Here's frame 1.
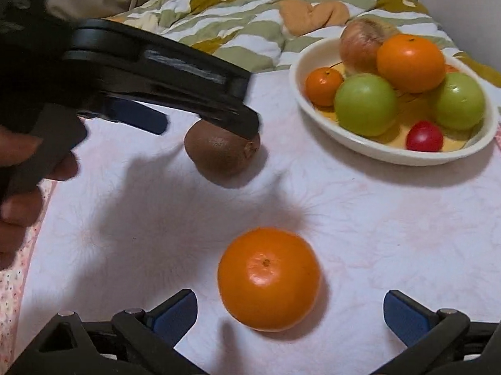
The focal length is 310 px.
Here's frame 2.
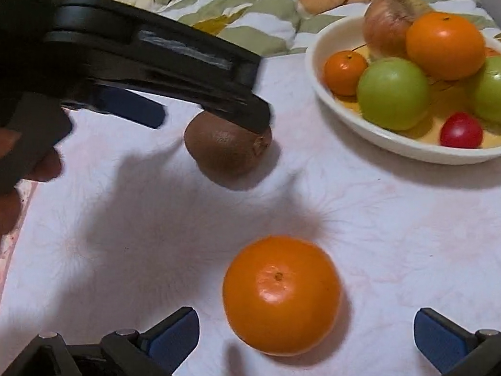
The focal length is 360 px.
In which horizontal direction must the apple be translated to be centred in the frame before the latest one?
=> left
